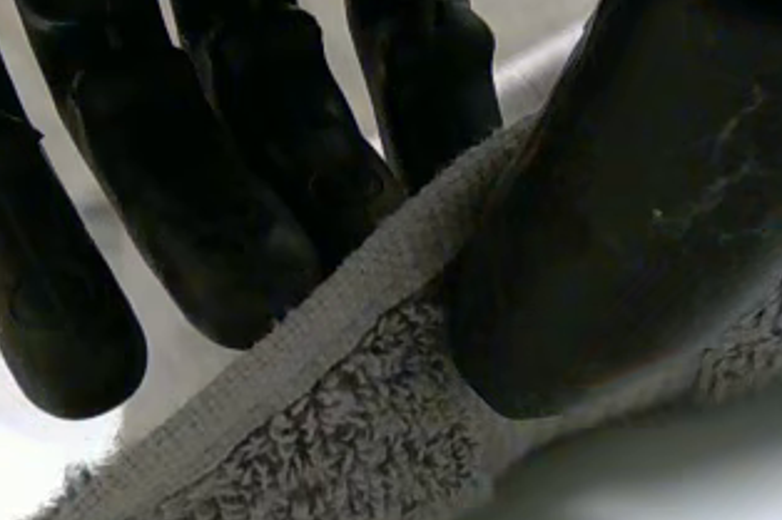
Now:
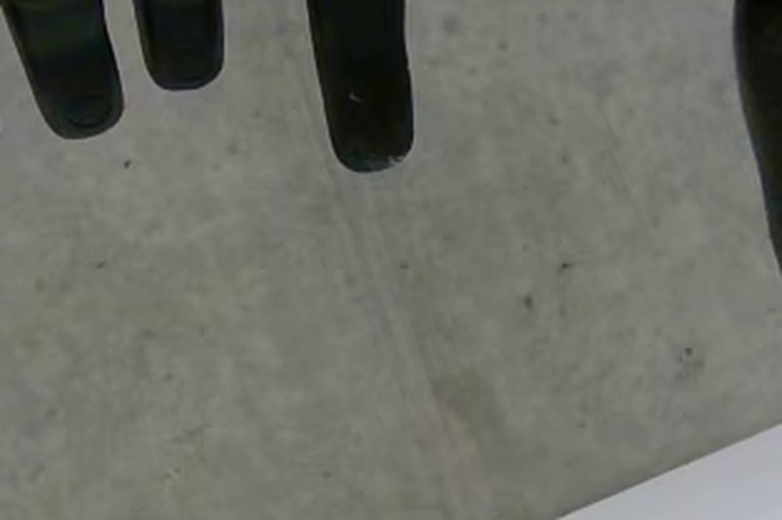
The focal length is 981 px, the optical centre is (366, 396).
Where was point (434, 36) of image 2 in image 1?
out of view
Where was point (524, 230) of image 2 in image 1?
out of view
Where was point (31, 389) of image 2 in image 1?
out of view
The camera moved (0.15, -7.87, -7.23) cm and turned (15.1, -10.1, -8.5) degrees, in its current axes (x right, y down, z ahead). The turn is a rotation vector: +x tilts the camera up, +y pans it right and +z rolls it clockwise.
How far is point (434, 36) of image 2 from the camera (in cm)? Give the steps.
Match in image 1: out of view, so can't triangulate
Depth by eye ≈ 67.6 cm
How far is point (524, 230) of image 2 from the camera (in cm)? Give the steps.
Match in image 1: out of view, so can't triangulate
Depth by eye ≈ 69.0 cm
